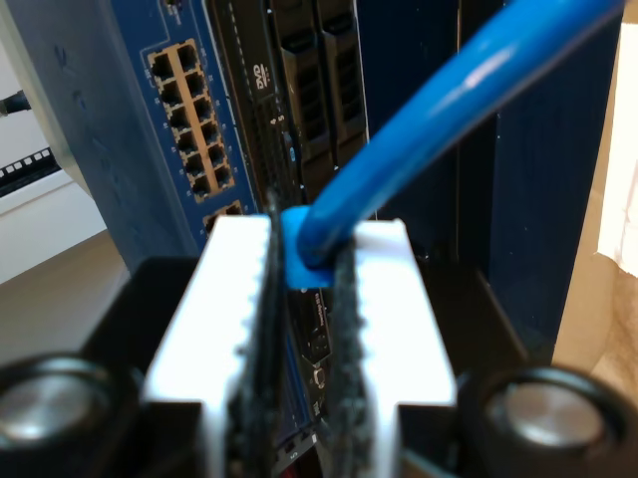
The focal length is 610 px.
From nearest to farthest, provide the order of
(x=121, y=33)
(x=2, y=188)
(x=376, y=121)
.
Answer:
(x=121, y=33)
(x=376, y=121)
(x=2, y=188)

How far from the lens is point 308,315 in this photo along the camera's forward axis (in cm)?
42.9

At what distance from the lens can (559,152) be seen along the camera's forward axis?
1.561 feet

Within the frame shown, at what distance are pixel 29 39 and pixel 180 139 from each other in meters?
0.21

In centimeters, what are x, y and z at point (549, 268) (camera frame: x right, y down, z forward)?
(19.9, 2.8, 54.4)

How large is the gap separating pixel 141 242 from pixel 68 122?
11.1 centimetres

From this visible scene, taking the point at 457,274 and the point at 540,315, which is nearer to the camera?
the point at 457,274

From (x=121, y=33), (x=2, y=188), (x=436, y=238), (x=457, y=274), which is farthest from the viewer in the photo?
(x=2, y=188)

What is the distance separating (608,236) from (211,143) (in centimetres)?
28.4

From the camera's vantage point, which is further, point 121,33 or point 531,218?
point 531,218

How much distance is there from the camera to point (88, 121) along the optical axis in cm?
42.5

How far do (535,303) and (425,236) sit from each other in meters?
0.13

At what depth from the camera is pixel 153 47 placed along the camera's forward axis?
300 millimetres

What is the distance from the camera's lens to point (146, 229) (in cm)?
43.7

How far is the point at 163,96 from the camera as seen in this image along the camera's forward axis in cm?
31.5

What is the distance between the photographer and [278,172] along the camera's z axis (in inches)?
14.72

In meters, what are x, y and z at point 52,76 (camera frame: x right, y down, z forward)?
(-0.200, -0.118, 0.448)

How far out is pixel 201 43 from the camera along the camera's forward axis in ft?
1.01

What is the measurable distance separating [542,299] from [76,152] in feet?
1.42

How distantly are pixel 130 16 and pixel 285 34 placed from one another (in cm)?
8.2

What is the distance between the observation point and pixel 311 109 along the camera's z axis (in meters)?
0.36

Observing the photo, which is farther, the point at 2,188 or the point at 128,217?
the point at 2,188

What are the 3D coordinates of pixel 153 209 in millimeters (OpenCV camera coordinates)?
(-113, -18, 398)
